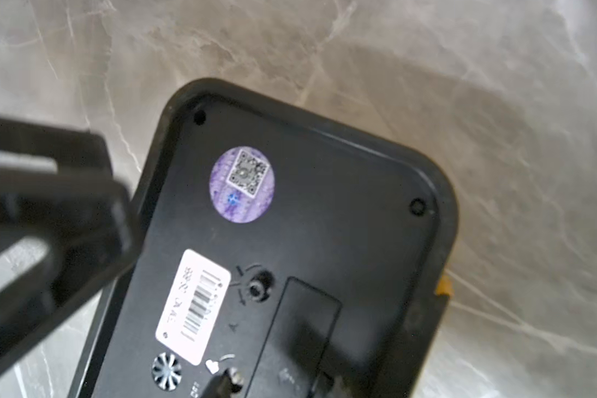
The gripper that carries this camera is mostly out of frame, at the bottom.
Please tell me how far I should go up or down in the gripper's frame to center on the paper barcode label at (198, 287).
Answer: up 0.4 cm
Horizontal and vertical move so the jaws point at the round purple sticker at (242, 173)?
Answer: left 1.3 cm and up 3.8 cm
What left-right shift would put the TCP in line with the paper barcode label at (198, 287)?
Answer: left 2.8 cm
